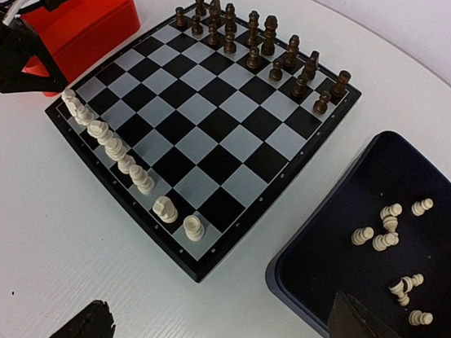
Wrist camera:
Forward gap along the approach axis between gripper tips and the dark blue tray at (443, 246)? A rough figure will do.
Approx. 12 centimeters.
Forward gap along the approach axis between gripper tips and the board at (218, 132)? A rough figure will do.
Approx. 21 centimeters.
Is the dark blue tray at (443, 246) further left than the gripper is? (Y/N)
N.
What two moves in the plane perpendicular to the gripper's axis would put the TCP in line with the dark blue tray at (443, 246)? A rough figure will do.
Right: 25 centimeters, then down: 9 centimeters.
